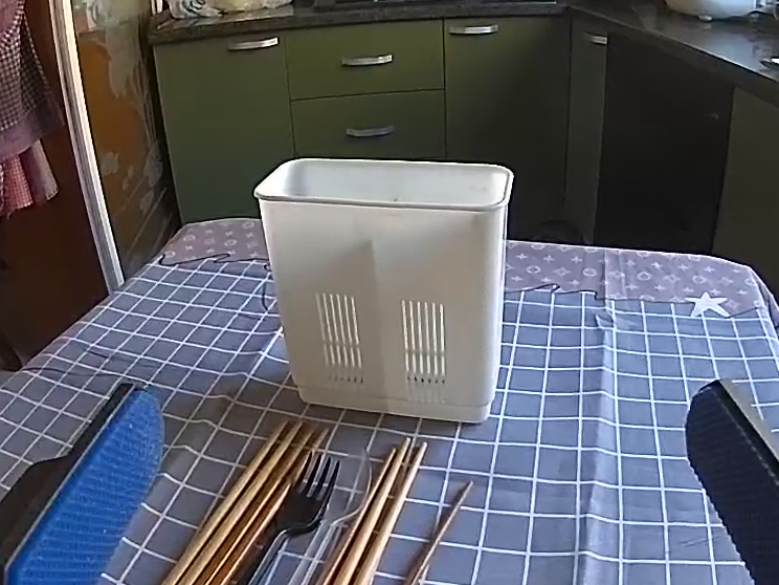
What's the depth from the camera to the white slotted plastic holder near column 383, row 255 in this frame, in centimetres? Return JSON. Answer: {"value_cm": 35.5}
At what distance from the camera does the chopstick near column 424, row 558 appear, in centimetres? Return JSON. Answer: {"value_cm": 30.5}
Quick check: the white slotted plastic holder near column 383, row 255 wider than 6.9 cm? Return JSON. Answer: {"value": true}
